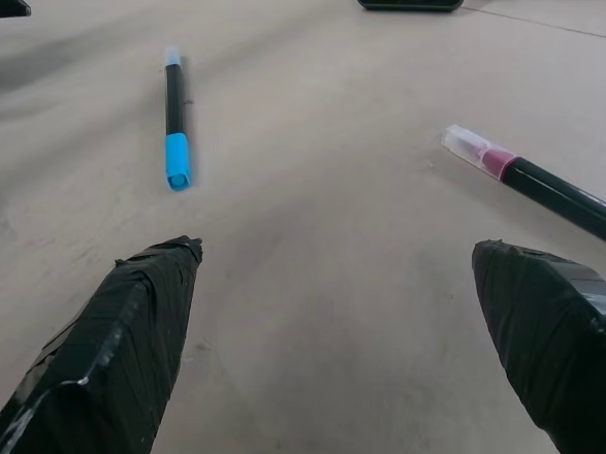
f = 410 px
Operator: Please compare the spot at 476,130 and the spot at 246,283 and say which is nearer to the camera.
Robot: the spot at 246,283
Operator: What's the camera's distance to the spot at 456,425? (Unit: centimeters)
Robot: 10.3 centimeters
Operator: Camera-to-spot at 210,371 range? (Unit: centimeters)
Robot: 11.6 centimeters
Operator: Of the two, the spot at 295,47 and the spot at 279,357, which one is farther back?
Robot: the spot at 295,47
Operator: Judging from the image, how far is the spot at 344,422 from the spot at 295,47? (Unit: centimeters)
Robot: 21.7 centimeters
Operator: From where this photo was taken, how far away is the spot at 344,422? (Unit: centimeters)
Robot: 10.6 centimeters
